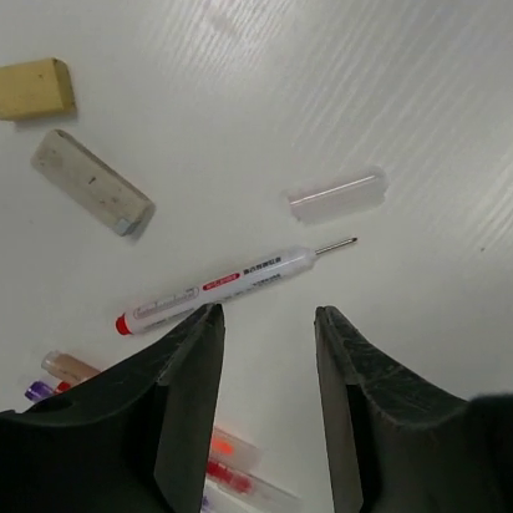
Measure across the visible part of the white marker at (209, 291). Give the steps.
True size ~ 12.6 cm
Endpoints: (116, 327), (355, 237)
Size in the image = sqrt((355 - 116)**2 + (327 - 237)**2) = 255 px
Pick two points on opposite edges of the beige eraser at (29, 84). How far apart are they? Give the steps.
True size ~ 2.3 cm
Endpoints: (25, 62), (35, 117)
Size in the image = sqrt((35 - 25)**2 + (117 - 62)**2) = 56 px
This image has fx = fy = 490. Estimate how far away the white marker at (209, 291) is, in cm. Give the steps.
Depth = focal length * true size / size in the image = 490 * 12.6 / 255 = 24.2 cm
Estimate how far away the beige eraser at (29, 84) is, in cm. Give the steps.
Depth = focal length * true size / size in the image = 490 * 2.3 / 56 = 20.1 cm
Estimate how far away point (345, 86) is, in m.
0.211
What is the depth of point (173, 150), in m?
0.224
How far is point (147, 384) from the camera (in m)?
0.085
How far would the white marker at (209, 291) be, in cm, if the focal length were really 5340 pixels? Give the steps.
Depth = focal length * true size / size in the image = 5340 * 12.6 / 255 = 263.9 cm
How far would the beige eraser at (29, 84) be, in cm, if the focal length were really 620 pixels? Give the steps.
Depth = focal length * true size / size in the image = 620 * 2.3 / 56 = 25.5 cm
